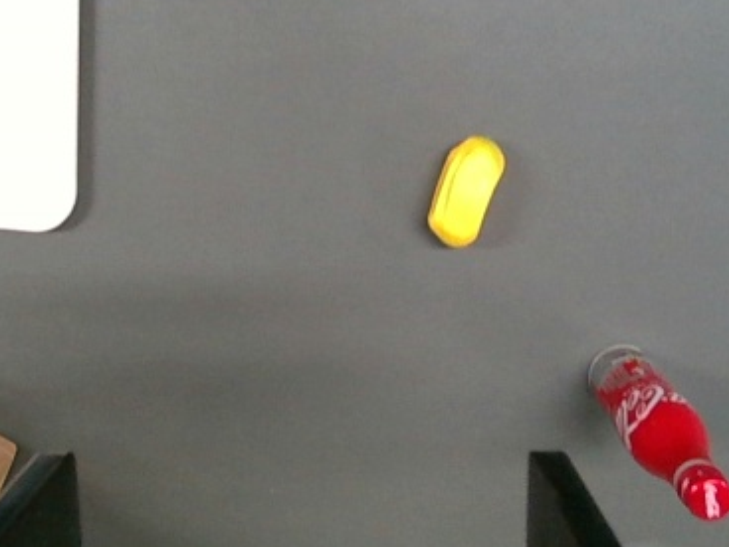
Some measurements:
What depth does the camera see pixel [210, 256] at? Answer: 61 cm.
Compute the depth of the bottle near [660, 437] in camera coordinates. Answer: 50 cm.
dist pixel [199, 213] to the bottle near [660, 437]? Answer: 37 cm.
